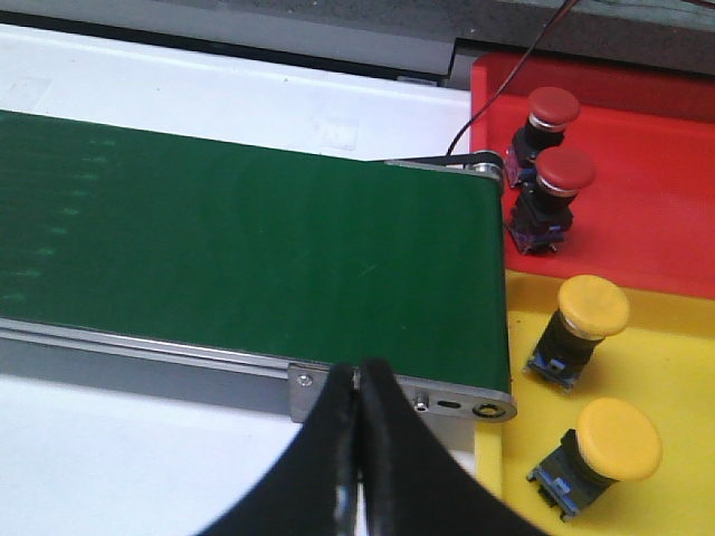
What distance separates the red button @ (554, 105) from the camera? around 39.4 cm
Determine the physical width of the red button @ (554, 105). around 3.4 cm
Please estimate how far the red button @ (554, 105) lies from the yellow button @ (619, 441). around 24.2 cm
